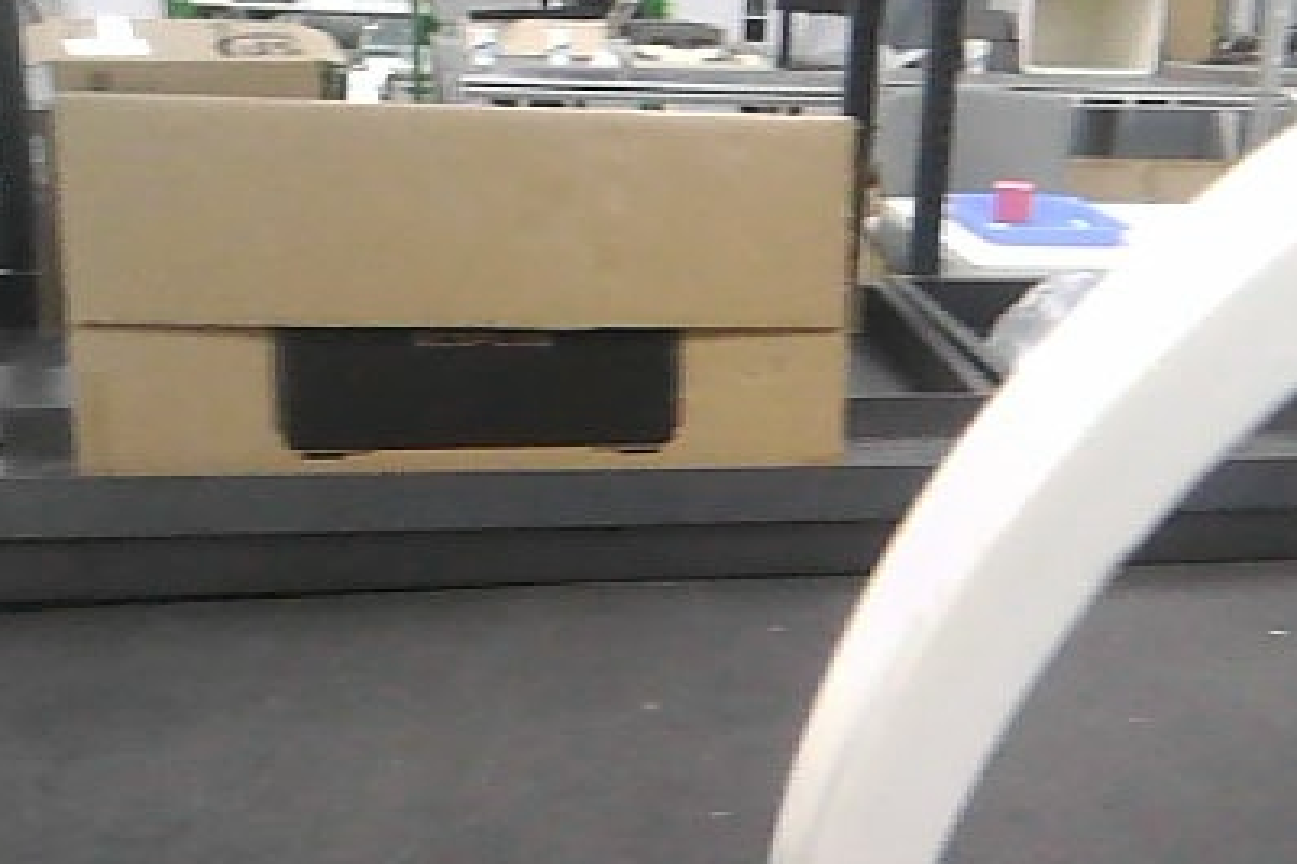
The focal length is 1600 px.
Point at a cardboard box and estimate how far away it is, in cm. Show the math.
Pixel: (240, 231)
Edges: (66, 284), (845, 284)
Size in the image = 845 − 66 = 779 px
Actual size ≈ 44.6 cm
Distance = focal length × actual size / size in the image = 1600 × 44.6 / 779 = 91.6 cm
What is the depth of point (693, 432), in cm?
101.5
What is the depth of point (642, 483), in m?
0.98
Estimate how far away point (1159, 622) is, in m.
1.01
